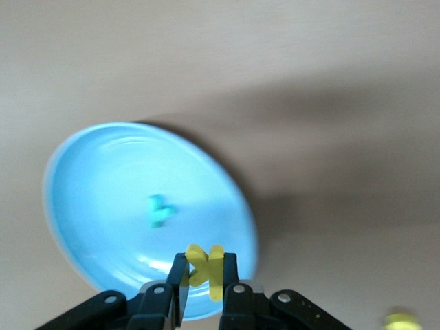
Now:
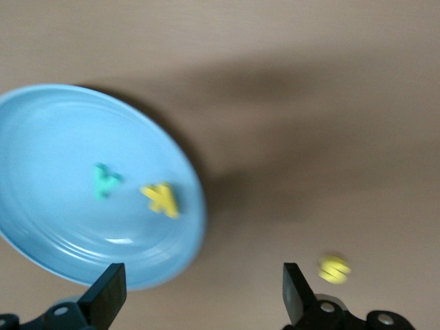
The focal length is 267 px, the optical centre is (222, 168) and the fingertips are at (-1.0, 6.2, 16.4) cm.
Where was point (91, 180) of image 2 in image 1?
[147, 209]
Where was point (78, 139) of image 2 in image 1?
[135, 170]
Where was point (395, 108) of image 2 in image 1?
out of view
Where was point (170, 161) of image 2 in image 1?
[217, 186]
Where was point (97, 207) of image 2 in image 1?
[151, 234]
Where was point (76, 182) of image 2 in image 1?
[133, 210]
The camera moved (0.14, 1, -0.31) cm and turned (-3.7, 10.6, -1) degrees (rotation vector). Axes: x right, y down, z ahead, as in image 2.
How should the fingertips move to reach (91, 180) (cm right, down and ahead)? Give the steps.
Same point in image 1: (147, 209)
Lens distortion: small
Without the rotation = (147, 209) rotated by (3.7, -10.6, 1) degrees = (90, 192)
Shift in y = 192 − 180 = 12 px
Pixels from centre = 192 − 168 = 24 px
Depth = (focal length × move down − pixels from centre × move ahead) ÷ shift = (267 × 1 − 24 × (-0.31)) ÷ 12 = (267 − (-7.44)) ÷ 12 = 274.44 ÷ 12 = 22.9 cm
Right of the camera = (x − centre x) × depth ÷ focal length = (91 − 222) × 22.9 ÷ 267 = -11.2 cm
Down from the camera = (y − centre y) × depth ÷ focal length = (180 − 168) × 22.9 ÷ 267 = 1.0 cm
From the fingertips = (right, down, depth) − fingertips = (-11.2, 1.0, 22.9) − (-1.0, 6.2, 16.4) = (-10.2, -5.2, 6.5) cm
Would closing now pinch that exact spot? no
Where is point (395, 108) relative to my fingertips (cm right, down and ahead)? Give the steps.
Same point in image 1: out of view, so can't triangulate
Depth by eye ≈ 19.5 cm
Right of the camera ≈ 12.8 cm
Down from the camera ≈ -4.4 cm
From the fingertips = (right, down, depth) − fingertips = (12.8, -4.4, 19.5) − (-1.0, 6.2, 16.4) = (13.8, -10.6, 3.1) cm
Would closing now pinch that exact spot? no
